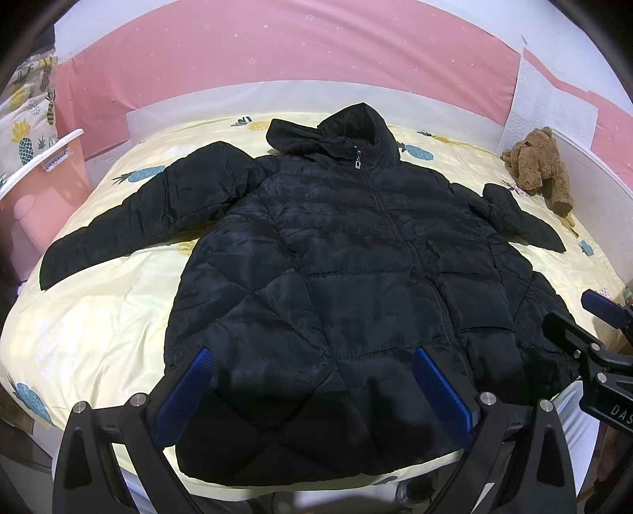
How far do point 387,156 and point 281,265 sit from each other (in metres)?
0.39

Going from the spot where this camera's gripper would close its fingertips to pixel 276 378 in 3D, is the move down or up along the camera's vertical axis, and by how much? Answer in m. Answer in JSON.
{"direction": "down", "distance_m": 0.040}

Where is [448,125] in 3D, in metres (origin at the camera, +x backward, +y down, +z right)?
(-0.794, -0.648, 0.592)

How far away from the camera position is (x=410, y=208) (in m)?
0.36

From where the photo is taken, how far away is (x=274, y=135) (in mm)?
488

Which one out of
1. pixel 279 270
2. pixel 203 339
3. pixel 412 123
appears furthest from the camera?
pixel 412 123

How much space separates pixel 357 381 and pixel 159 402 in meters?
0.15

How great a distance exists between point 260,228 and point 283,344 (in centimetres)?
14.2

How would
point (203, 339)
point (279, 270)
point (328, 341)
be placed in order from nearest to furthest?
point (203, 339) < point (328, 341) < point (279, 270)

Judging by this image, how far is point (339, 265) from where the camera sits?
24.9cm

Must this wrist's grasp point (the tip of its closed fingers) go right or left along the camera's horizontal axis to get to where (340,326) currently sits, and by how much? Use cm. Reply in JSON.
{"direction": "right", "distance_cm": 2.4}

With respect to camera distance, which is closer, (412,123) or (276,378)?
(276,378)

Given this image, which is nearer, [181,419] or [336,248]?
[181,419]

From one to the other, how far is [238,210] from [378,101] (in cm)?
80.6

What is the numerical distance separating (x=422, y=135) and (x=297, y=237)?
864 millimetres

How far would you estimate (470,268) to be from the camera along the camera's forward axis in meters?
0.26

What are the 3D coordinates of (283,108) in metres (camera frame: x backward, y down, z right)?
(-0.755, -0.615, -0.111)

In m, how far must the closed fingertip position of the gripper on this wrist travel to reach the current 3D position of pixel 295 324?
0.08

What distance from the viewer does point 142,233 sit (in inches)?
11.18

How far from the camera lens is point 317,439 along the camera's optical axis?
0.14 meters

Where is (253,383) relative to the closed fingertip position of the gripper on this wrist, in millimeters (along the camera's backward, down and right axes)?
(-24, 42, -41)

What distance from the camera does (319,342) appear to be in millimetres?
199

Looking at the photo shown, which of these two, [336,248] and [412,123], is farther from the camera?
[412,123]

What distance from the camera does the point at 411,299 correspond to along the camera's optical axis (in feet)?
0.74

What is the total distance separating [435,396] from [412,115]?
1046 mm

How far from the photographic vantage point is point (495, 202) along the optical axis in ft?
1.27

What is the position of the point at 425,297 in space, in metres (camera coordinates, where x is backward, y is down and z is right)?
(-0.225, 0.023, 0.112)
